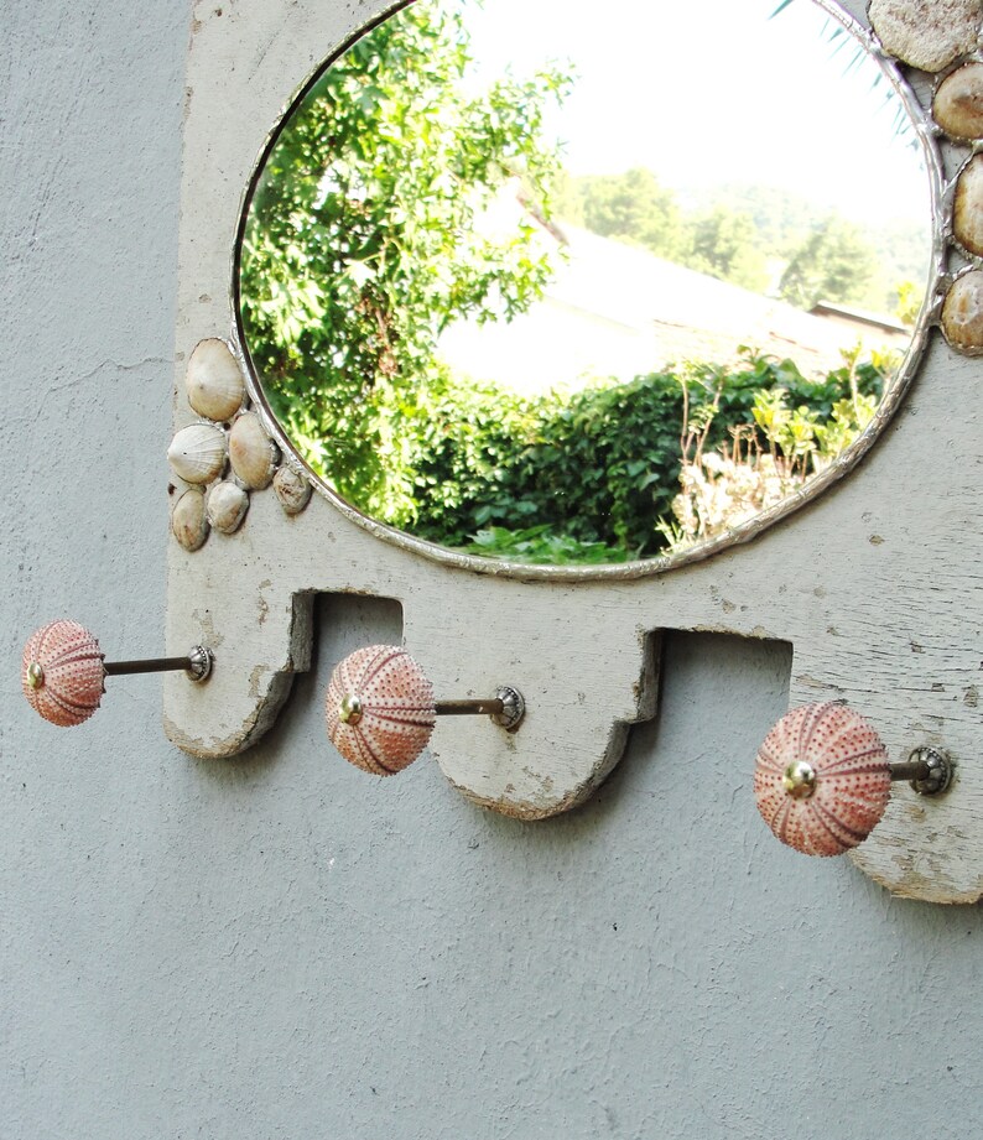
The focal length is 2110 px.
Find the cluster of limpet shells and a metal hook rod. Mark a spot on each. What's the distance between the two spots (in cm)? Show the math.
Cluster of limpet shells: at (224, 452), depth ≈ 80.4 cm
Metal hook rod: at (166, 665), depth ≈ 79.9 cm
Gap in the image plane ≈ 8.4 cm
Depth gap = 80.4 - 79.9 = 0.5 cm
Distance = √(gap in the image plane² + depth gap²) = √(8.4² + 0.5²) = 8.4 cm
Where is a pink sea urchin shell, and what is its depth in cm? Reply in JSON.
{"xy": [822, 779], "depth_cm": 58.7}
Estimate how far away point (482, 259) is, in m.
0.734
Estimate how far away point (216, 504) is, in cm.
80.4
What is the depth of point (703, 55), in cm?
66.8
